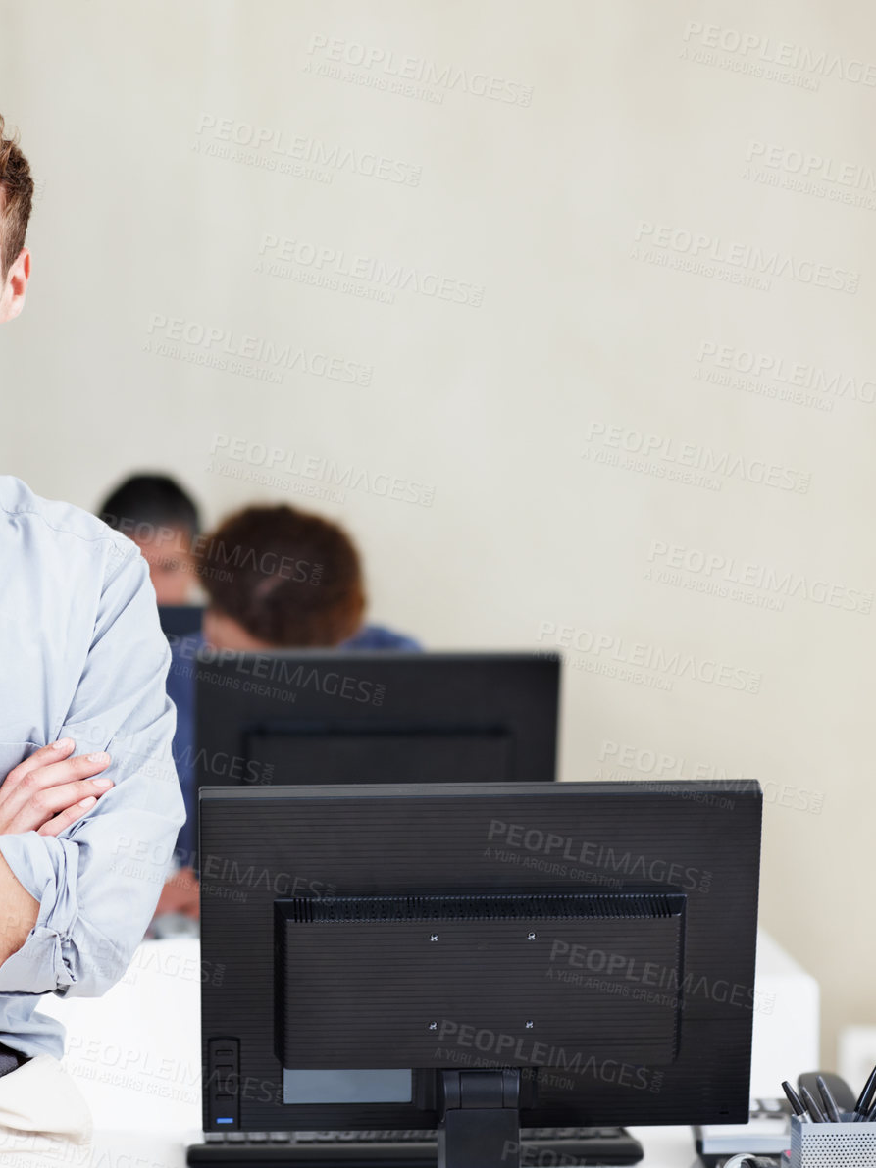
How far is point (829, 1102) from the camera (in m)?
4.167
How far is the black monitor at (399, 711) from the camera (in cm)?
457.9
